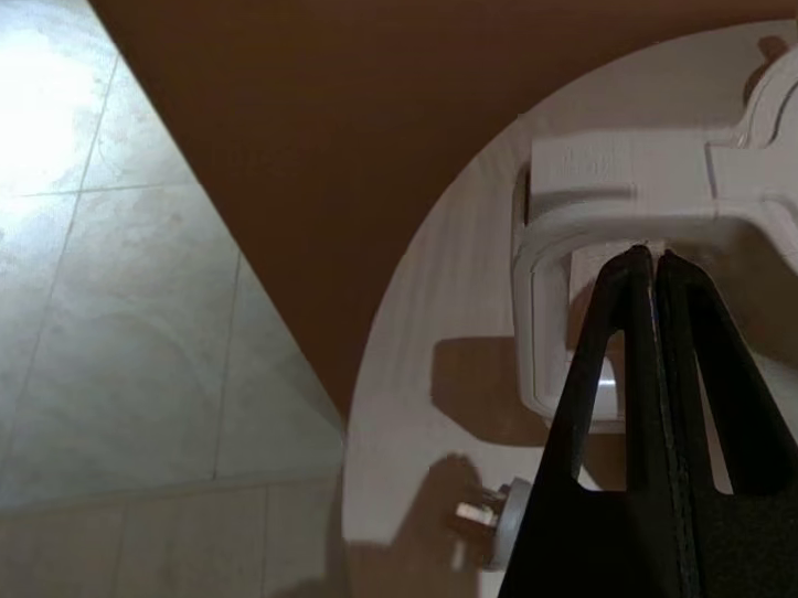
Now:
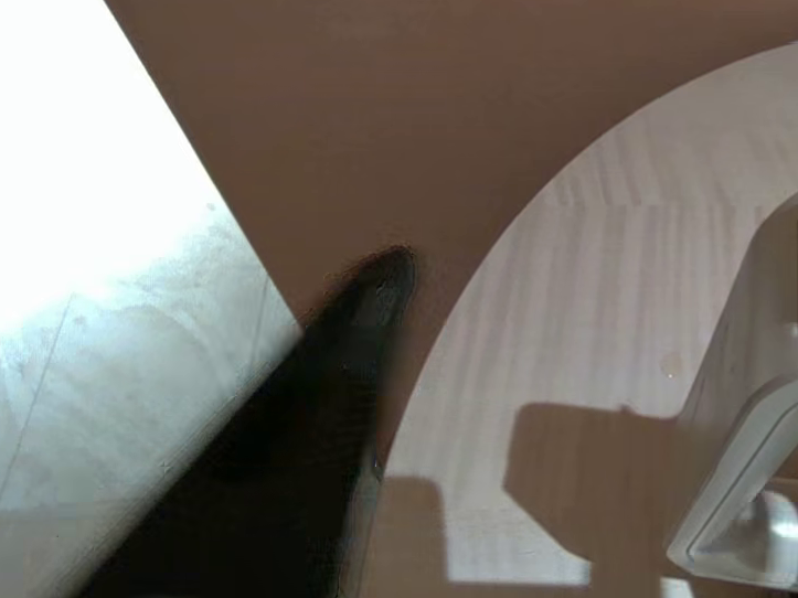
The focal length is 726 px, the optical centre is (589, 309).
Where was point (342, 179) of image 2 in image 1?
[307, 172]
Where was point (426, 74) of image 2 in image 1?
[373, 79]
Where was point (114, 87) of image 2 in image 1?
[73, 108]
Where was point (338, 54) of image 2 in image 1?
[299, 66]
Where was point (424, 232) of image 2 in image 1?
[380, 216]
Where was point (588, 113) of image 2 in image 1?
[511, 105]
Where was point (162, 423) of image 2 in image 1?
[146, 419]
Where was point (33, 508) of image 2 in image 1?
[27, 505]
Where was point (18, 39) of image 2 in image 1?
out of view
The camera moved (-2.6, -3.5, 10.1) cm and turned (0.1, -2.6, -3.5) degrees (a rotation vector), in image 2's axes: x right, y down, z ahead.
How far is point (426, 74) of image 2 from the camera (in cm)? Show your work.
Match in image 1: (373, 79)
Lens distortion: small
Corrected for the turn = (373, 79) rotated by (-0.1, 2.6, 3.5) degrees = (423, 72)
Disparity in x = 423 - 426 = -3 px, too small to triangulate
Estimated depth ≈ 45.8 cm
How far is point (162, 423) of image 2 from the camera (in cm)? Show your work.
Match in image 1: (146, 419)
Lens distortion: small
Corrected for the turn = (146, 419) rotated by (-0.1, 2.6, 3.5) degrees = (184, 392)
Disparity in y = 392 - 423 = -31 px
Pixels from centre = 392 - 309 = 83 px
Depth = (focal length * move down - pixels from centre * move ahead) / disparity = (726 * (-3.5) - 83 * 10.1) / (-31) = (-2541 - 838.3) / (-31) = -3379.3 / (-31) = 109.0 cm
